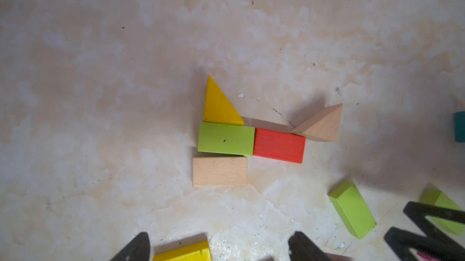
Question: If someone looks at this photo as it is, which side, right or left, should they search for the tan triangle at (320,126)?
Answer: right

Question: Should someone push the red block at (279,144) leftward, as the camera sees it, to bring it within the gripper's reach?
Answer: yes

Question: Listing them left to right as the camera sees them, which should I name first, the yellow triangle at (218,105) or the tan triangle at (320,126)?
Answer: the yellow triangle

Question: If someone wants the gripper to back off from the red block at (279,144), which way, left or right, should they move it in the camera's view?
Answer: left

